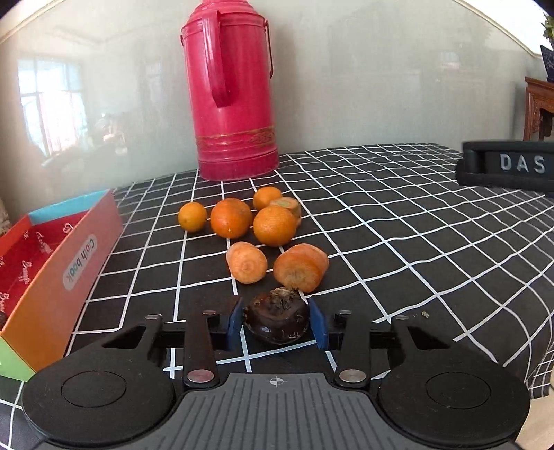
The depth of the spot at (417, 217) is 25.6 cm.
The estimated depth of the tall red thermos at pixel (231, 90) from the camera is 33.2 cm.
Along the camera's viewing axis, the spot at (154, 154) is 48.1 cm out.
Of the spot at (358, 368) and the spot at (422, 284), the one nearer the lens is the spot at (358, 368).
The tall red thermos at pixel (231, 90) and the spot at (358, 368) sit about 38.1 cm from each other.
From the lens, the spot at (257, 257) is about 18.8 cm away.
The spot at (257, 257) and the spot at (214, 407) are 14.2 cm apart.
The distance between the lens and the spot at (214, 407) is 4.8 cm.
